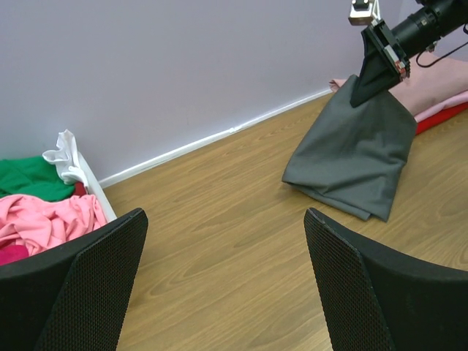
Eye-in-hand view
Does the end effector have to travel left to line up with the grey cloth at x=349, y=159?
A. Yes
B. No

B.

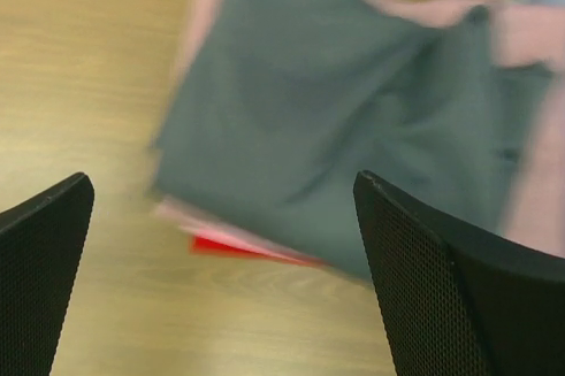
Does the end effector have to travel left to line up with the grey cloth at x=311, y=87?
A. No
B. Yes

A.

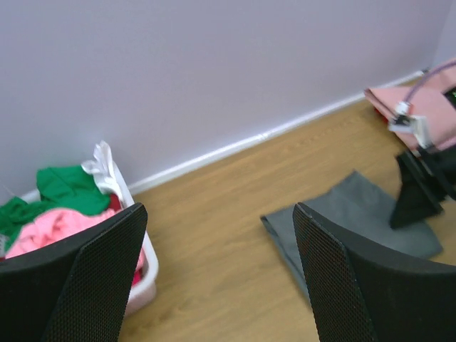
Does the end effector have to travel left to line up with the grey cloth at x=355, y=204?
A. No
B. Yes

A.

